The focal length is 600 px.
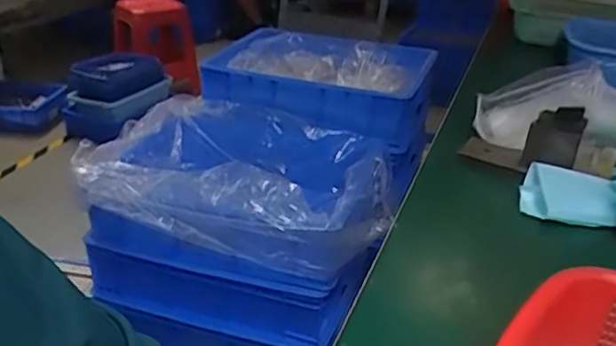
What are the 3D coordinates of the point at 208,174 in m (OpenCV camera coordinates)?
(-0.143, 0.002, 0.861)

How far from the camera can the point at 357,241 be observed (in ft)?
2.744

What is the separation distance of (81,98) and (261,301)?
1736 millimetres

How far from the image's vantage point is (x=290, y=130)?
1.064m

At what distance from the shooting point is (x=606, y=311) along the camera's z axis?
0.425 m

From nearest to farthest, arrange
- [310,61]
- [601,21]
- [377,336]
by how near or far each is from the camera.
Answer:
[377,336] < [601,21] < [310,61]

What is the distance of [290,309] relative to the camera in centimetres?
86.3

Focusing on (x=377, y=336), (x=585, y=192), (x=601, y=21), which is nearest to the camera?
(x=585, y=192)

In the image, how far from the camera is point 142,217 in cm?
83.1

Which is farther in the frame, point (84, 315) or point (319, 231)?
point (319, 231)

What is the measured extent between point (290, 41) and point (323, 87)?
307 mm

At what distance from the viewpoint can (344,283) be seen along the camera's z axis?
3.101 ft

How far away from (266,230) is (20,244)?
567 millimetres

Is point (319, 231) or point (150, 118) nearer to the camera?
point (319, 231)

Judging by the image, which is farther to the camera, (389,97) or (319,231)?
(389,97)

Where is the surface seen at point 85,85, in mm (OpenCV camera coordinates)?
(-856, -336, 2311)

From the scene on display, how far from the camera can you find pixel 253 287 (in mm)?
866

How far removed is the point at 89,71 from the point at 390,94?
160.5 centimetres

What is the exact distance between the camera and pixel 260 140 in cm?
107.1

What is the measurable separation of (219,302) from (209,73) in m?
0.433

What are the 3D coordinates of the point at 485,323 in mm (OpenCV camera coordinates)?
(232, 197, 788)

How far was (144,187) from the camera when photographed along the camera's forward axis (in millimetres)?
847

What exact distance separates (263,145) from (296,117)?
7.7cm
